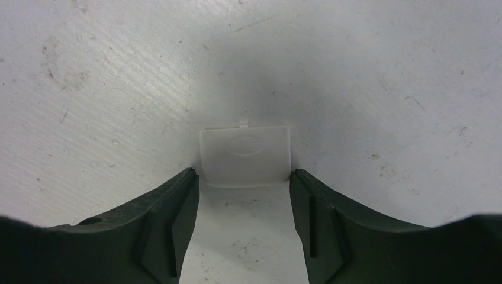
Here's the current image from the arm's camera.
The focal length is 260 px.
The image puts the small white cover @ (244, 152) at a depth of 0.14m.
